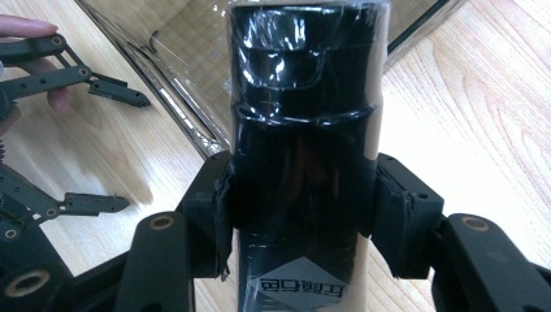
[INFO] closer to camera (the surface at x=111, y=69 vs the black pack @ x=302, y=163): The black pack @ x=302, y=163.
